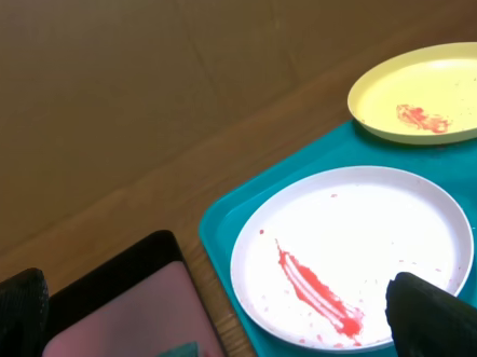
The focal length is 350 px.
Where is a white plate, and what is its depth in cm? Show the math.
Position in the image: (364, 222)
Opposite edges: (258, 324), (440, 188)
Apparent size = √((440 − 258)² + (324 − 188)²) = 227 px
Physical size ≈ 18.4 cm
Depth = focal length × physical size / apparent size = 350 × 18.4 / 227 = 28.4 cm
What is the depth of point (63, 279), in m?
0.460
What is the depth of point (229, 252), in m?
0.359
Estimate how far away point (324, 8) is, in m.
0.617
